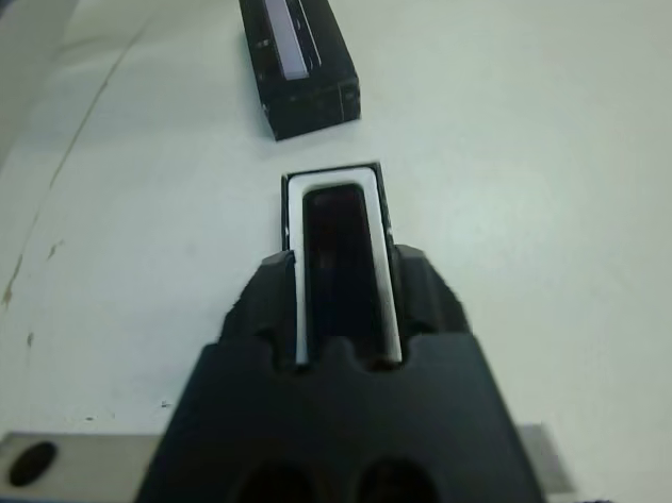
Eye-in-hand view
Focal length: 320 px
For the spot at pixel (224, 224) versus the box seen at (297, 193), closer to the camera is the box seen at (297, 193).
The spot at pixel (577, 29) sits 20 cm from the camera.
In the depth comparison of the spot at pixel (572, 306) and the spot at pixel (339, 93), the closer one is the spot at pixel (572, 306).
The distance from the camera to the spot at pixel (605, 322) comes out to 13 cm.
The spot at pixel (626, 485) and the spot at pixel (259, 79) differ in depth, and the closer of them is the spot at pixel (626, 485).
In the real scene, the spot at pixel (339, 93) and the box seen at (297, 193) are separated by 7 cm, point to point.
The actual distance between the spot at pixel (626, 485) and the spot at pixel (224, 224) is close to 21 cm.
